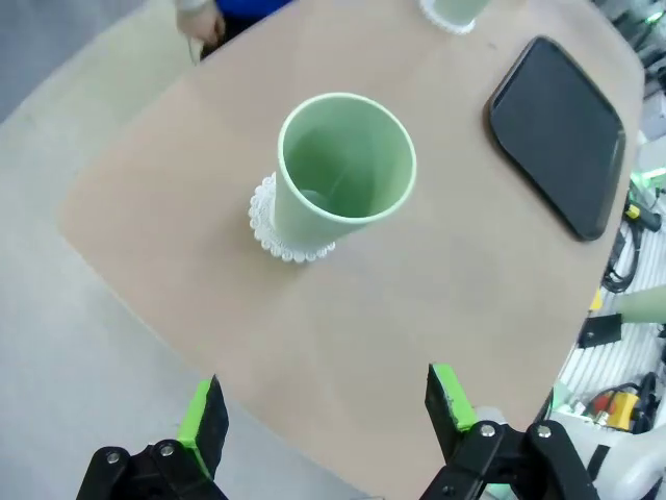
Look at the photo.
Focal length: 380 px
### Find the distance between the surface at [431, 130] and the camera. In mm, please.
431 mm.

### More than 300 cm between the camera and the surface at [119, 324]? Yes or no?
no

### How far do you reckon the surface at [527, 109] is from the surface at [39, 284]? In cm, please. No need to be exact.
Estimated: 145 cm.

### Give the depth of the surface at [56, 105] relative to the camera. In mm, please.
Roughly 1163 mm from the viewpoint.

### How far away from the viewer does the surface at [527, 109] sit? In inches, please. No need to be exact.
Roughly 19 in.

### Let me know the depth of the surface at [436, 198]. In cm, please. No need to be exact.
Depth: 42 cm.

